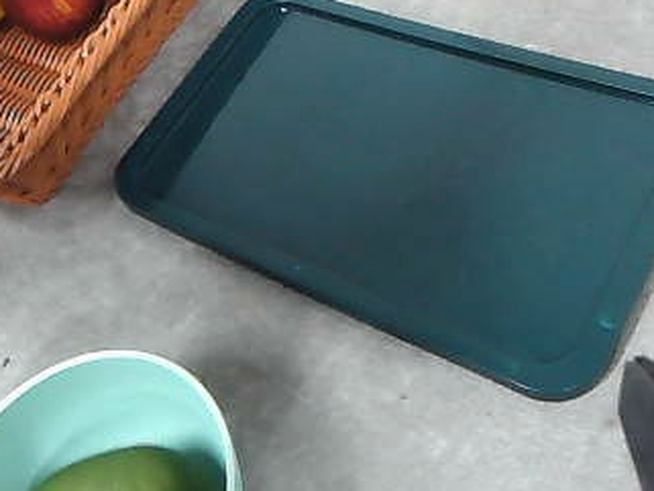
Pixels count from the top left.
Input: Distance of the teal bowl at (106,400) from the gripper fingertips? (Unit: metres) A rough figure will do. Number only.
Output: 0.28
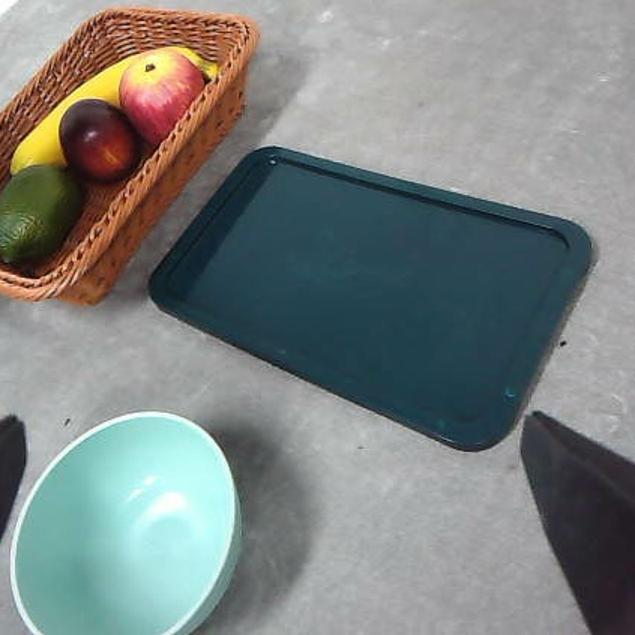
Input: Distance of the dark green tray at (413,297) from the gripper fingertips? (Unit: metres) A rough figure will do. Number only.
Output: 0.32
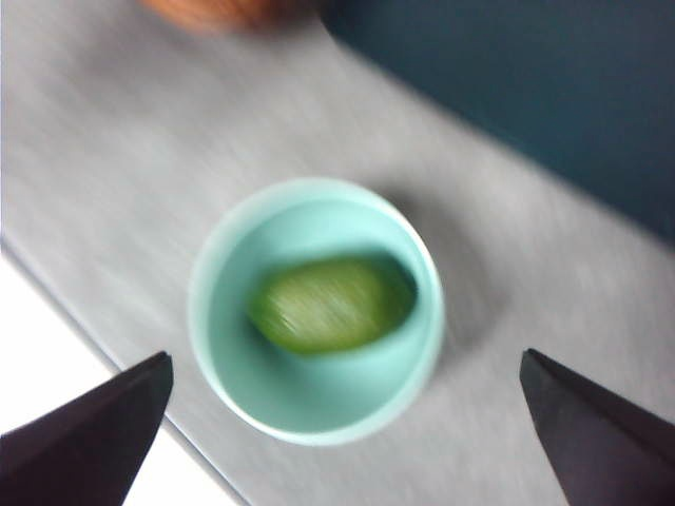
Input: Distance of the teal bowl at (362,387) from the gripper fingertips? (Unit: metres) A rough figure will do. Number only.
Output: 0.13
